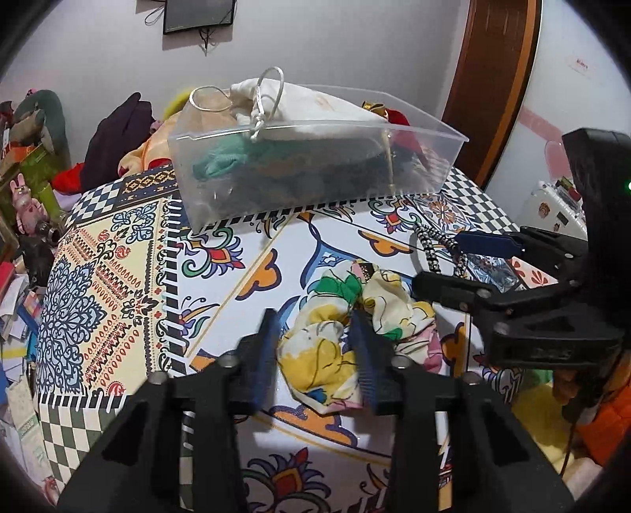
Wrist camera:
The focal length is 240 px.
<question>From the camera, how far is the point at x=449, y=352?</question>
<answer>Somewhere near 12.1 cm.</answer>
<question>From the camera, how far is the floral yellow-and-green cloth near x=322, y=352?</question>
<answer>Somewhere near 10.1 cm.</answer>
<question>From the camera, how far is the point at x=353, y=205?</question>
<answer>Somewhere near 20.5 cm.</answer>
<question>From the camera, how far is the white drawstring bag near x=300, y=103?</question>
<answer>Somewhere near 15.9 cm.</answer>
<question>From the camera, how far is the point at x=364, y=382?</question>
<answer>Somewhere near 8.4 cm.</answer>
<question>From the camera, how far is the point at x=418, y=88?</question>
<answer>Somewhere near 159.8 cm.</answer>
